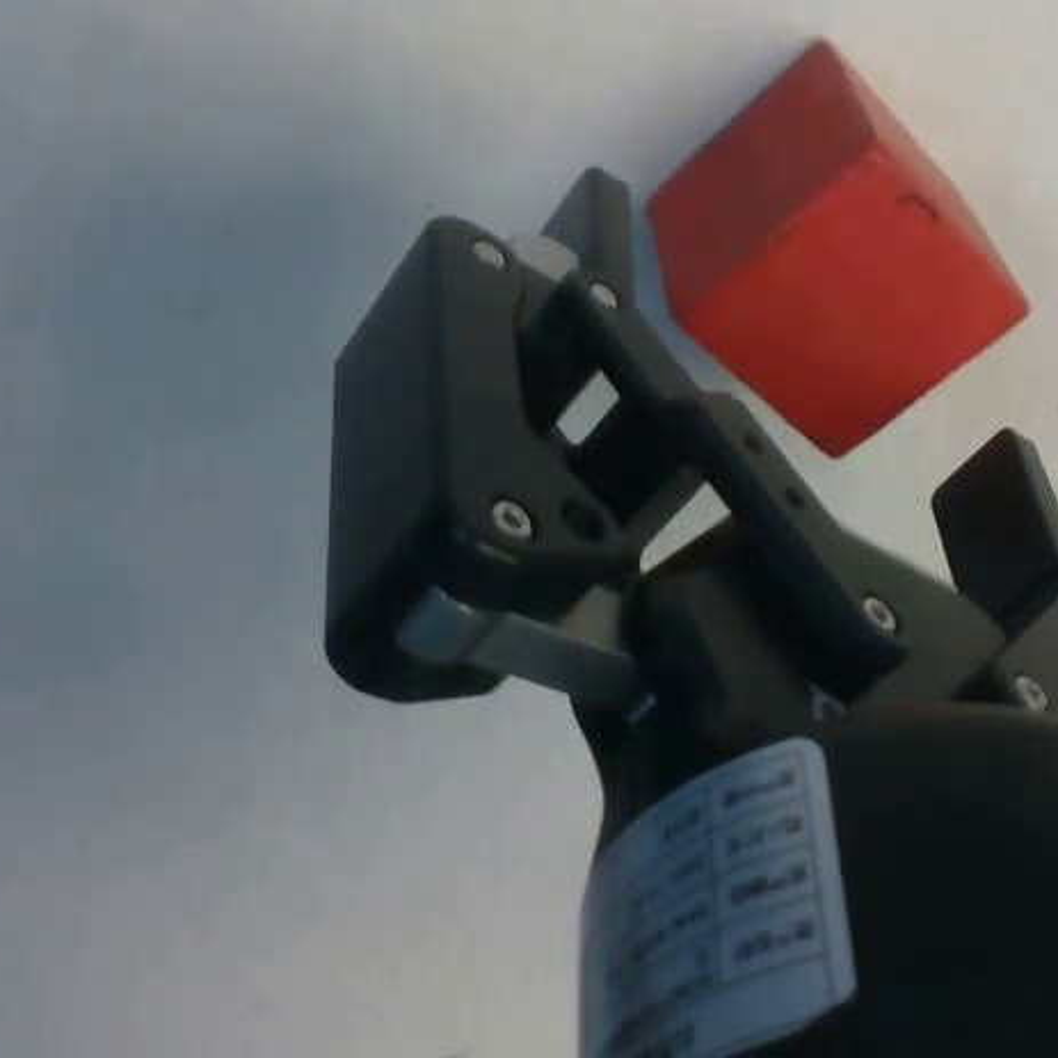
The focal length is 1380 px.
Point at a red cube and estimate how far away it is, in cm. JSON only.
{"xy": [835, 247], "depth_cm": 24.8}
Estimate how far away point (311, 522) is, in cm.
33.8
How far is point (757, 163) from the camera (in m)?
0.265
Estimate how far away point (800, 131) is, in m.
0.260
